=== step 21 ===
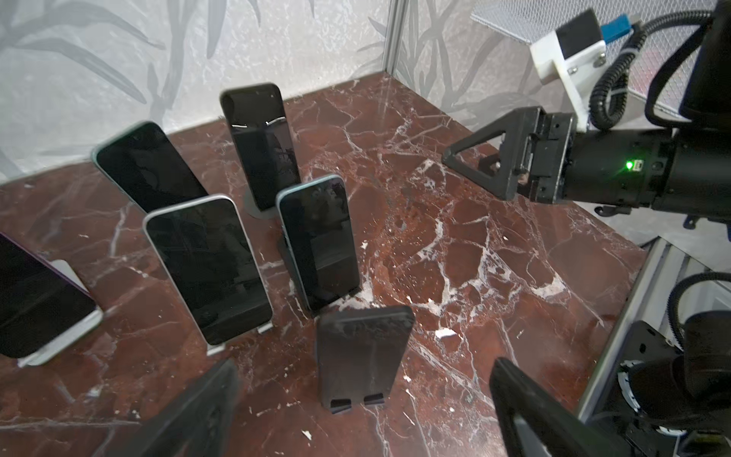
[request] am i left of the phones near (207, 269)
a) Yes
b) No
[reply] b)
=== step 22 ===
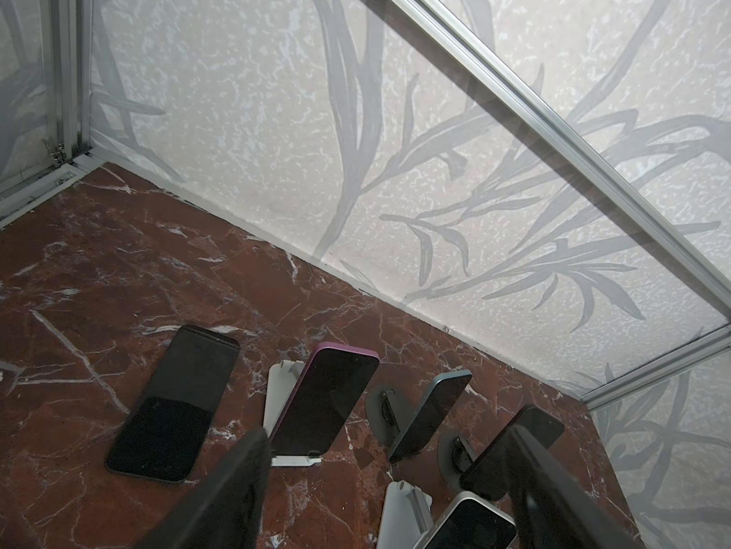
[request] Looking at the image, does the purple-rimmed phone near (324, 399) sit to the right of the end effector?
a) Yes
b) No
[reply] b)
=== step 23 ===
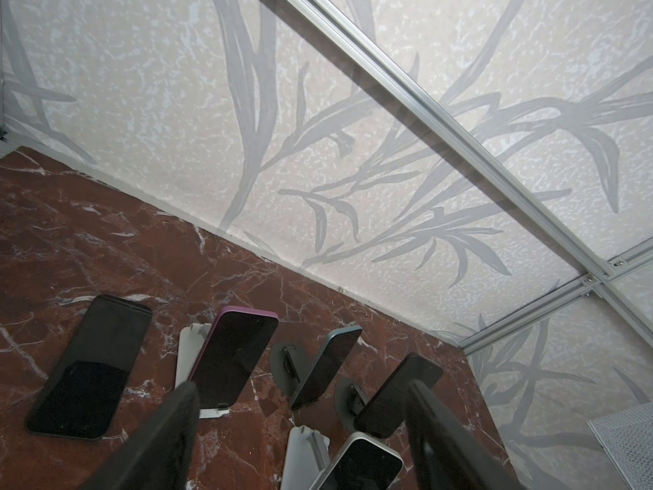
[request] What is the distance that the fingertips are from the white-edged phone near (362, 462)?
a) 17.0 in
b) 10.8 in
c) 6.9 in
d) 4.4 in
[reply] b)
